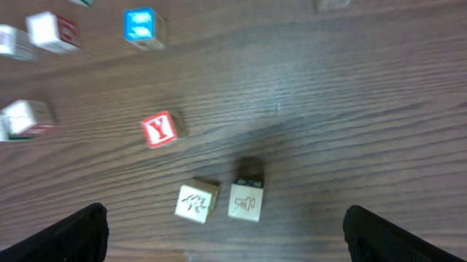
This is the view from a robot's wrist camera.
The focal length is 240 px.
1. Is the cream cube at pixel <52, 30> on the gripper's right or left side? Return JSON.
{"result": "left"}
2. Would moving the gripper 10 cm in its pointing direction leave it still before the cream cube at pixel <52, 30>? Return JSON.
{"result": true}
